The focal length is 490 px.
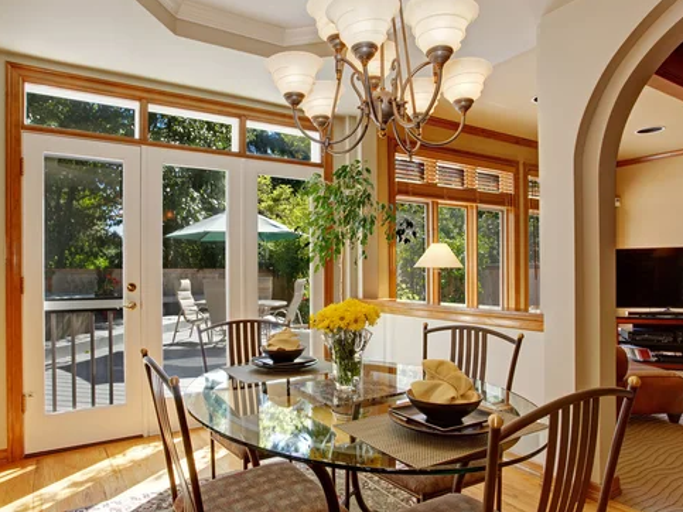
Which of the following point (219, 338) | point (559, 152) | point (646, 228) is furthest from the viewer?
point (646, 228)

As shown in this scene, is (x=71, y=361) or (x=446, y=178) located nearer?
(x=71, y=361)

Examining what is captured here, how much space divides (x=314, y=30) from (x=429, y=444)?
2.67 m

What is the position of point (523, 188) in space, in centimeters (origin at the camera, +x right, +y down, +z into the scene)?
(217, -80, 599)

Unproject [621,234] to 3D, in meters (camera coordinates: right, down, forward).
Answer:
(4.06, -0.31, 7.34)

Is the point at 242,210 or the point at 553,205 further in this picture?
the point at 242,210

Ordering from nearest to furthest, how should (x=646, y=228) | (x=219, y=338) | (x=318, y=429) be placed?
(x=318, y=429) < (x=219, y=338) < (x=646, y=228)

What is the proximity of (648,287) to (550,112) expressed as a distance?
470cm

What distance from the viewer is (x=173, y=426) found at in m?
3.63

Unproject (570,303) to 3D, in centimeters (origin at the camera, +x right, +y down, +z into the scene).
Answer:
(118, 25, 260)

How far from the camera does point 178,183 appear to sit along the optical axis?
3605 millimetres

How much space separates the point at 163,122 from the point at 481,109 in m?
2.96

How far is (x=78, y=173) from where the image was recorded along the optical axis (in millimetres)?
3254

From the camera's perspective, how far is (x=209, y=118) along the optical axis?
3781mm

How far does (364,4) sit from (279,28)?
5.55 ft

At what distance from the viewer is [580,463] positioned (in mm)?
1187

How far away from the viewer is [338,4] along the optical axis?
5.36 ft

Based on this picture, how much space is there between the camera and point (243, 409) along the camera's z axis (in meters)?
1.78

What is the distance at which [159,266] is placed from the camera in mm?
3491

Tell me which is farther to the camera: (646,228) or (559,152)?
(646,228)

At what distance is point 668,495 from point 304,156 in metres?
3.30

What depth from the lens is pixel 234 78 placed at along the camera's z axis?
11.3ft

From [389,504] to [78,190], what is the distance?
9.03ft
